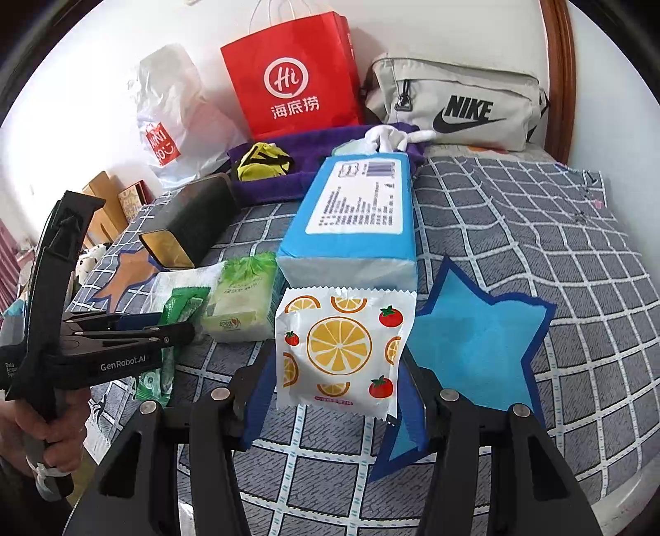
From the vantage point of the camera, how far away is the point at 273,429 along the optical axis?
13.8cm

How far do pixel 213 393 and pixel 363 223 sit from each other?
0.435 feet

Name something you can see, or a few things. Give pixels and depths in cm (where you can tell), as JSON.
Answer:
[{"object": "grey checked bedsheet", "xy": [536, 230], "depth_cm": 19.8}, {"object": "white sachet", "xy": [342, 351], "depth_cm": 10.7}, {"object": "red paper bag", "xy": [293, 78], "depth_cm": 35.1}, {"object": "grey pouch", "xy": [453, 103], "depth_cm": 32.1}, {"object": "wooden headboard", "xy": [558, 62]}, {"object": "blue tissue pack", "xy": [354, 215], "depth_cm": 17.2}]

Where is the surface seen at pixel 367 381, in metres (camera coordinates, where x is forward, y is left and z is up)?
(0.104, -0.014, -0.044)

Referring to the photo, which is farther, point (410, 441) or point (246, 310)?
point (246, 310)

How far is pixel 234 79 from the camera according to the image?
14.00 inches

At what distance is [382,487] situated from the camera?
102 mm

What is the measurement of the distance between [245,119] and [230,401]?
1.964 ft

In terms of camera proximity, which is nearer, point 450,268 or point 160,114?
point 450,268

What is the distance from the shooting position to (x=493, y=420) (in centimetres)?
6.2

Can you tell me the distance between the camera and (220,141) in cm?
43.2

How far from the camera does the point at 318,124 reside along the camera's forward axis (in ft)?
1.38

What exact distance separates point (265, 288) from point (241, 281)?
2.7 centimetres

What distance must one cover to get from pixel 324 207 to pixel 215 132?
0.41 metres

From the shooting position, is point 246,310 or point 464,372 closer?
point 464,372

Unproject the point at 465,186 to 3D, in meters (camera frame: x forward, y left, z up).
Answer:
(0.273, -0.163, 0.118)

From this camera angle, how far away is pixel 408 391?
8.5 centimetres

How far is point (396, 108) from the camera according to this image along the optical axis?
367 millimetres
